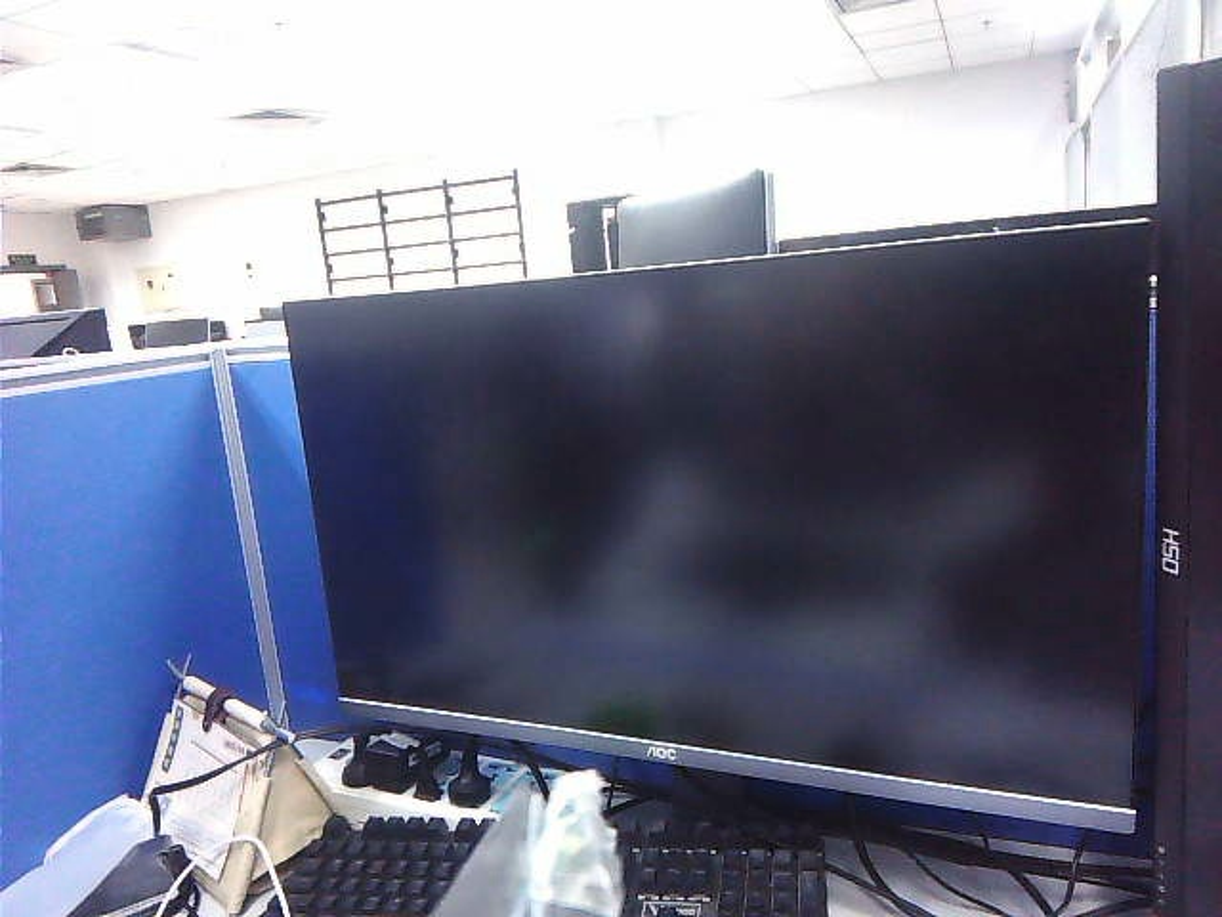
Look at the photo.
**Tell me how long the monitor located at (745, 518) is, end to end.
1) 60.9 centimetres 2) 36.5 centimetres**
1

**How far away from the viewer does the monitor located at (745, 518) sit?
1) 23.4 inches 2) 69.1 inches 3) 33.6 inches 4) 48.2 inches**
1

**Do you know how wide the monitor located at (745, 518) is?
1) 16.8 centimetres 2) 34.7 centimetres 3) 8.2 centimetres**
2

